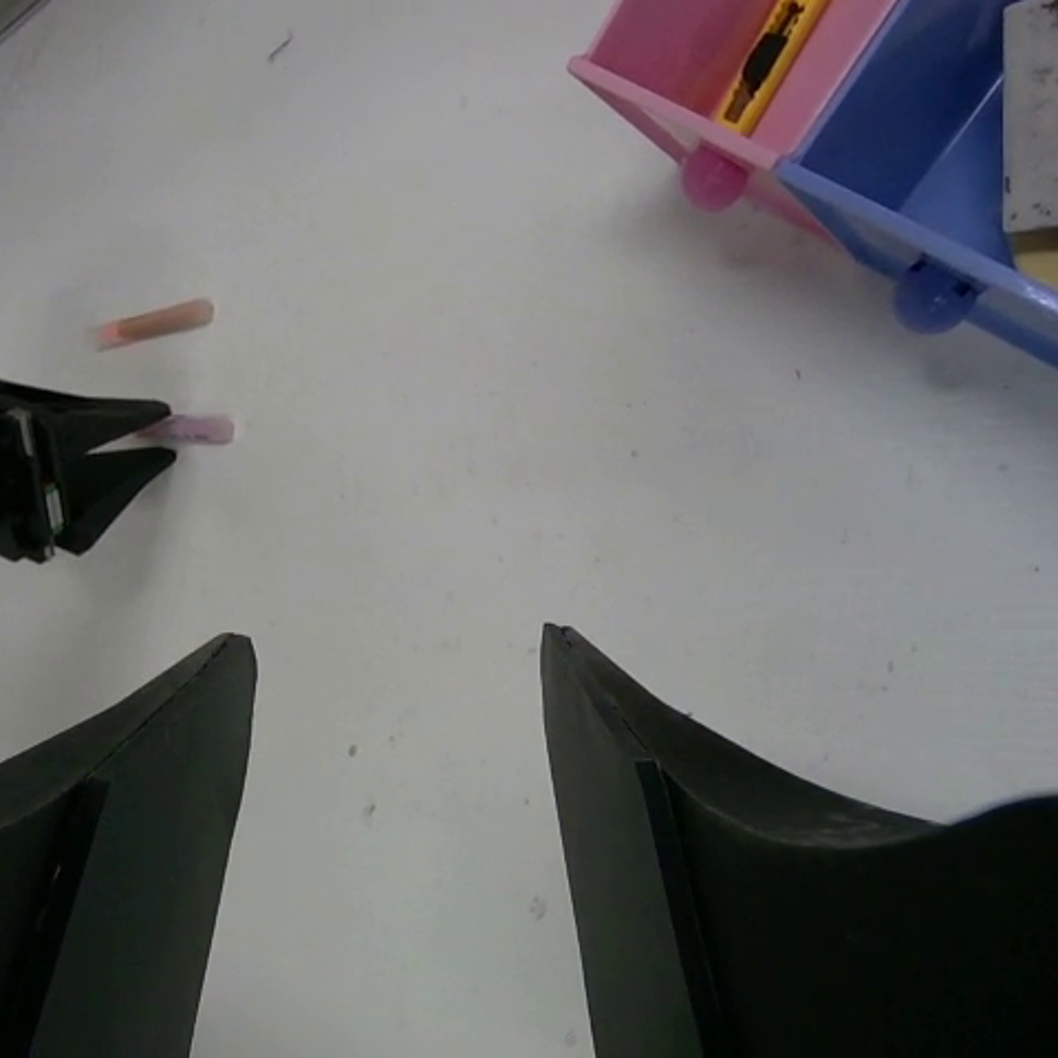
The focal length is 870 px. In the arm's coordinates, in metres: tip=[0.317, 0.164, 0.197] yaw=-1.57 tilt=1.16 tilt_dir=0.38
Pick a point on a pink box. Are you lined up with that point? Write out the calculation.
Pink box: pixel (666, 56)
Where the gripper would land if lowered straight down: (761, 650)
Error right in the picture: about 0.002 m
Error up in the picture: about 0.179 m
Picture right, in the arm's axes = (cos(yaw), sin(yaw)) = (cos(-1.57), sin(-1.57)) = (0.001, -1.000)
Picture up, in the arm's axes = (-sin(yaw), cos(yaw)) = (1.000, 0.001)
Move = error right * picture right + error up * picture up = 0.002 * (0.001, -1.000) + 0.179 * (1.000, 0.001) = (0.179, -0.002) m
New position = tip + move = (0.317, 0.164) + (0.179, -0.002) = (0.496, 0.162) m
Distance to move = sqrt(0.179^2 + (-0.002)^2) = 0.179 m
Lined up (within 0.02 m)? 0.179 >= 0.02, so no
